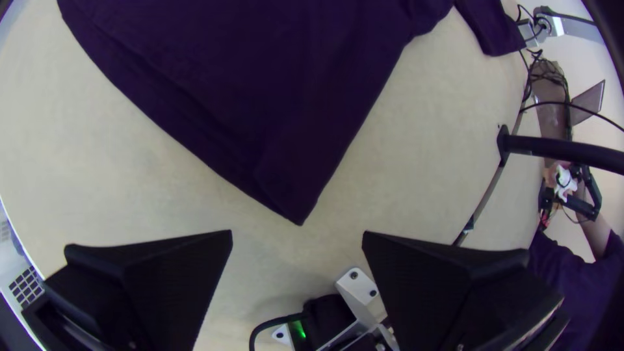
I need to know if pixel (x=285, y=137) is closer than 7 cm to the camera.
(A) No
(B) Yes
-> (A) No
I need to know if pixel (x=258, y=168) is closer than 30 cm to the camera.
(A) Yes
(B) No
-> (A) Yes
I need to know if pixel (x=278, y=190) is closer than 24 cm to the camera.
(A) Yes
(B) No
-> (A) Yes
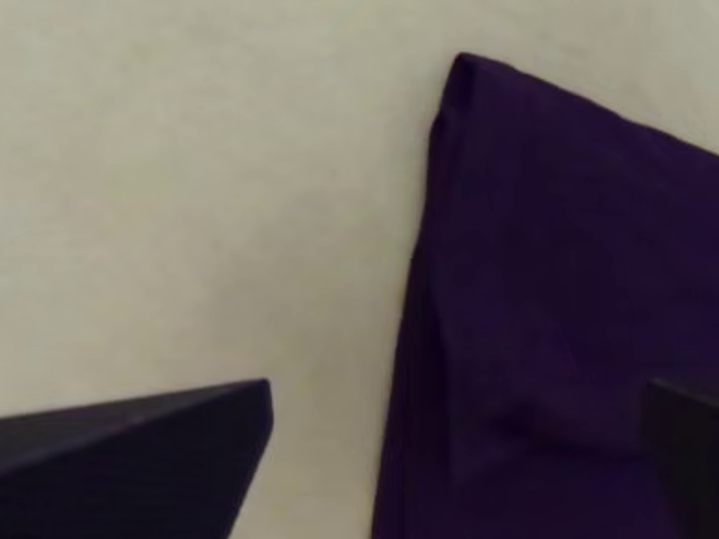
I need to know if pixel (x=17, y=144) is closer than 10 cm to the camera.
(A) Yes
(B) No
-> (B) No
I need to know if pixel (x=300, y=290) is closer than 40 cm to the camera.
(A) No
(B) Yes
-> (B) Yes
I need to know if pixel (x=686, y=28) is closer than 10 cm to the camera.
(A) No
(B) Yes
-> (A) No
